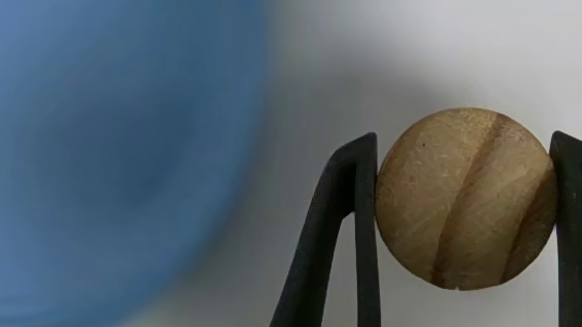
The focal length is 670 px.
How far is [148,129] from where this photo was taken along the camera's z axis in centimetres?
23.7

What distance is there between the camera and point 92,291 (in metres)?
0.22

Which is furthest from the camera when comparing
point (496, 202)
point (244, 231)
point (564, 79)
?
point (244, 231)

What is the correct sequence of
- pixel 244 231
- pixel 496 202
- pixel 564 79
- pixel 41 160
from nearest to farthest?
1. pixel 496 202
2. pixel 564 79
3. pixel 244 231
4. pixel 41 160

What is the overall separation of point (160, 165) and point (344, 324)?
81 millimetres

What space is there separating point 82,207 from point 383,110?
0.11 meters

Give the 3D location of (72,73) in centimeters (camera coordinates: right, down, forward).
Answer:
(-7.5, -3.2, 25.2)

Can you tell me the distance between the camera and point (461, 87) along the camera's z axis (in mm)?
207

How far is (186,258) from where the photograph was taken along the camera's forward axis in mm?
207

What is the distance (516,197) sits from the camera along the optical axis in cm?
10.7

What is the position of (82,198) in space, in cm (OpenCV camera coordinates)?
(-6.9, 1.2, 23.9)

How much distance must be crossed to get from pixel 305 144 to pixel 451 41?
0.06 m

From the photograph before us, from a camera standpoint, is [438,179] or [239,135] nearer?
[438,179]

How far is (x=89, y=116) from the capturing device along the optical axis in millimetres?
246

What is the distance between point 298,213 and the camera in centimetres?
21.9

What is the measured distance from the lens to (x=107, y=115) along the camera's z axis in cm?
24.4

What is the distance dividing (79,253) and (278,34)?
98 mm

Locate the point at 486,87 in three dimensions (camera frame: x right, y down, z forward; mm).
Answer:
(62, -24, 204)

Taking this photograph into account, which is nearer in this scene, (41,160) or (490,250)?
(490,250)

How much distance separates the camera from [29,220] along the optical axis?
9.60 inches

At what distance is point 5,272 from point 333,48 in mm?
133

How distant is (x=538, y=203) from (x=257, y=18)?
0.13 metres

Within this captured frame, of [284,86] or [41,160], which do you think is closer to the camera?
[284,86]
